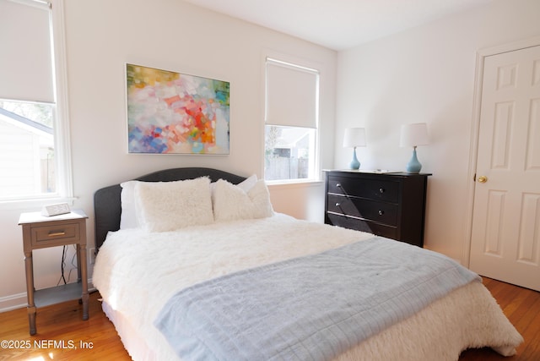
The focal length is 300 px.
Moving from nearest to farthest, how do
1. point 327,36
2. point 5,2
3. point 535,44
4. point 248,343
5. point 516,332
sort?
1. point 248,343
2. point 516,332
3. point 5,2
4. point 535,44
5. point 327,36

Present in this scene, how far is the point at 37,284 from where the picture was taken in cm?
232

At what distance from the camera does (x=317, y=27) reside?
11.1ft

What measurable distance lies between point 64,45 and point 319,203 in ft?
10.6

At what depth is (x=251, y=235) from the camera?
215 centimetres

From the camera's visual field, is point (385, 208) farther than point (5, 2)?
Yes

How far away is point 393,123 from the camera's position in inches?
142

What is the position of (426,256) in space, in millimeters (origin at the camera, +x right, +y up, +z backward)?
(913, -443, -1746)

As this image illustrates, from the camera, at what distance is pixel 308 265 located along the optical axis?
5.12 feet

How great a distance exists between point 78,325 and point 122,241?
2.11ft

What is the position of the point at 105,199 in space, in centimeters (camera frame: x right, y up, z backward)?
(-135, -16, -246)

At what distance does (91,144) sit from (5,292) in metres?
1.26

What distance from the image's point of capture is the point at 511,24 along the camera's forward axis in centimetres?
271

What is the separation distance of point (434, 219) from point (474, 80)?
1.46 m

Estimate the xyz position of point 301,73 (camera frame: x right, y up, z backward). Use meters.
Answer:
(0.41, 1.37, -3.83)

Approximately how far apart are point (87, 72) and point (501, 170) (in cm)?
375

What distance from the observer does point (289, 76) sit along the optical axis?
3.71 meters

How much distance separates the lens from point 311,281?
138cm

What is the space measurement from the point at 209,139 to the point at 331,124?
1.92m

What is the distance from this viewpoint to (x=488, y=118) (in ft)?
9.45

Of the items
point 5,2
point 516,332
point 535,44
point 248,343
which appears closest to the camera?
point 248,343

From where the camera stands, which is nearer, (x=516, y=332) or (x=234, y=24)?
(x=516, y=332)

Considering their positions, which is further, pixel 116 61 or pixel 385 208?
pixel 385 208
